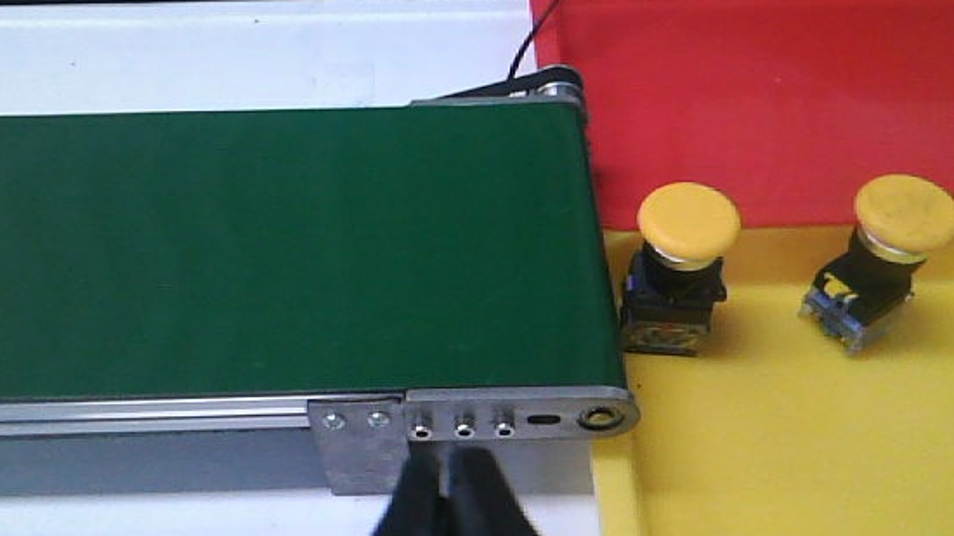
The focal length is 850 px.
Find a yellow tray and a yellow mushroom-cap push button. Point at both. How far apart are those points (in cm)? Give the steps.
Yellow tray: pixel (802, 496), depth ≈ 33.5 cm
Yellow mushroom-cap push button: pixel (689, 224), depth ≈ 32.4 cm
Offset in the image plane ≈ 11.5 cm
Depth offset = 33.5 - 32.4 = 1.1 cm
Distance = √(offset in the image plane² + depth offset²) = √(11.5² + 1.1²) = 11.6 cm
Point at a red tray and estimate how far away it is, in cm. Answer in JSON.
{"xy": [774, 63], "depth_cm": 50.6}
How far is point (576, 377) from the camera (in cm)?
29.3
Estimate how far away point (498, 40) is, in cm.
53.1
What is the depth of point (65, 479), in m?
0.353
